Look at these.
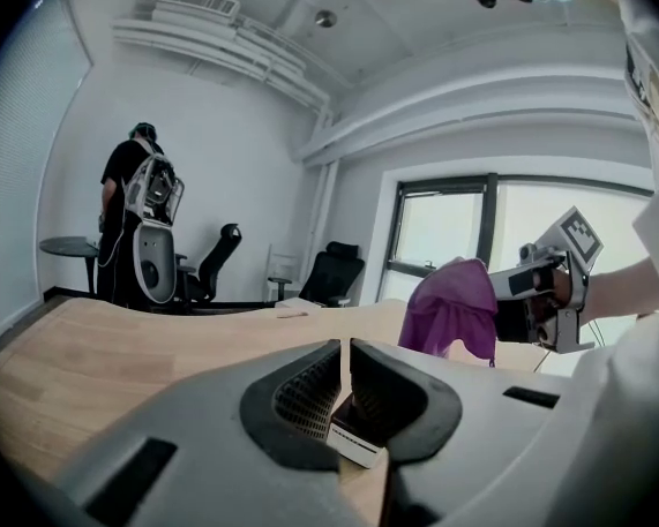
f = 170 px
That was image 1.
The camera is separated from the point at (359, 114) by one hundred six centimetres.
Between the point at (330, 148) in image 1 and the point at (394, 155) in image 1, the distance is seventy-two centimetres.
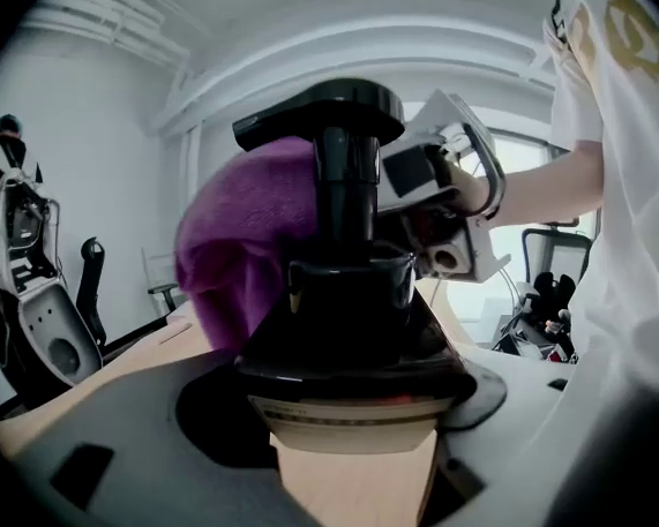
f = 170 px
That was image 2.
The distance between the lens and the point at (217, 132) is one hundred twenty-six centimetres.
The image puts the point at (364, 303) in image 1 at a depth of one hundred sixty-three centimetres.
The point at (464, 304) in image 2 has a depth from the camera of one hundred nineteen centimetres.
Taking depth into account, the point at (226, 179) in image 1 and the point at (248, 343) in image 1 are one hundred eighty-nine centimetres apart.
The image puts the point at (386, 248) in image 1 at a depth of one hundred sixty-eight centimetres.
